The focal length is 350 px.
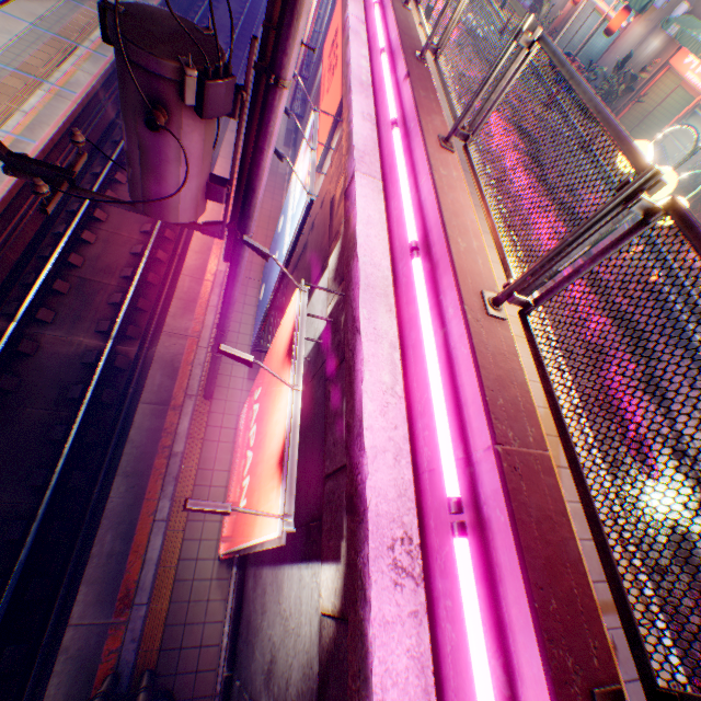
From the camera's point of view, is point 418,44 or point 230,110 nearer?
point 230,110

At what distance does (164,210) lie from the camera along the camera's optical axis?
375cm

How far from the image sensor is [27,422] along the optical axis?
800 cm

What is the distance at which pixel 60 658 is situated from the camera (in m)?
5.68

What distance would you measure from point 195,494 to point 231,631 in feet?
8.60

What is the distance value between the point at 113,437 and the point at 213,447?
8.92 ft

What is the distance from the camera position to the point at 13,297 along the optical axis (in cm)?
915

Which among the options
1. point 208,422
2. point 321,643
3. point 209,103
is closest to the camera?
point 209,103

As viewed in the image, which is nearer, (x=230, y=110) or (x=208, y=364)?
(x=230, y=110)

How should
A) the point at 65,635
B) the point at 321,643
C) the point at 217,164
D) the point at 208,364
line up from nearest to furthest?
1. the point at 321,643
2. the point at 65,635
3. the point at 208,364
4. the point at 217,164

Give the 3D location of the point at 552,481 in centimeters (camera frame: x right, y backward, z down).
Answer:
(130, -226, 84)

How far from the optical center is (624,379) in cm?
570

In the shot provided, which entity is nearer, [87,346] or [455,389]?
[455,389]

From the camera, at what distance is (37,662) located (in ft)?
20.3

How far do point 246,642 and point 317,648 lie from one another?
349 cm

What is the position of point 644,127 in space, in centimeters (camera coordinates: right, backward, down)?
(1213, -1445, -919)

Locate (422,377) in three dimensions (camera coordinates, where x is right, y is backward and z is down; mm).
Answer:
(639, -3121, 239)

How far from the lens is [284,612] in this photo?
4348 mm

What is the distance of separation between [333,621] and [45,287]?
36.4 ft

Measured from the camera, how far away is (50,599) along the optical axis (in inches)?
271

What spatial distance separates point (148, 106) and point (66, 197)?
39.0ft

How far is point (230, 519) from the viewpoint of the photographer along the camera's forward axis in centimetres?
554

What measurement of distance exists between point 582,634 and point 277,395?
3.09 meters
